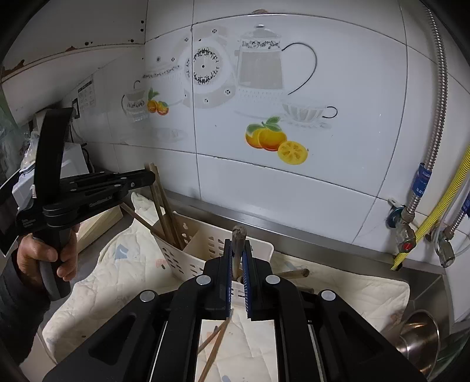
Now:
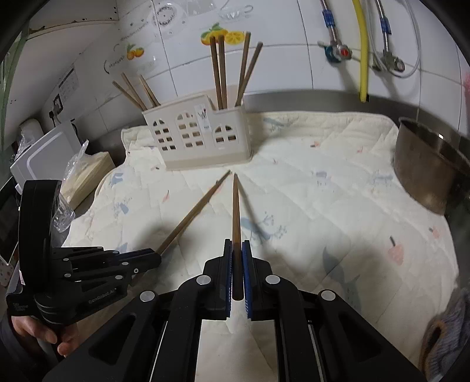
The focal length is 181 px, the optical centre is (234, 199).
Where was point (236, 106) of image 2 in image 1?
hidden
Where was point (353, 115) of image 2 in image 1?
[374, 280]
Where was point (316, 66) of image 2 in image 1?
[370, 224]
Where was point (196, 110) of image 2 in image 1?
hidden
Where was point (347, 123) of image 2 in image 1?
[364, 287]
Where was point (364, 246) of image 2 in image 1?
out of view
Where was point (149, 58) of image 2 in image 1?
[174, 124]
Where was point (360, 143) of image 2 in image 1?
[364, 307]
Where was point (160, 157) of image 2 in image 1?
hidden
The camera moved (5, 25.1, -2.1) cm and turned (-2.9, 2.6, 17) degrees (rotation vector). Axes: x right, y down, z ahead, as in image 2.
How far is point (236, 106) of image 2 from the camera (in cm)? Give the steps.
Match in image 1: hidden, so can't triangulate
Estimated depth ≈ 27.3 cm
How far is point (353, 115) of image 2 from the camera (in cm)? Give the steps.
Match in image 1: (374, 280)
Lens distortion: too large to triangulate
Estimated depth ≈ 30.6 cm
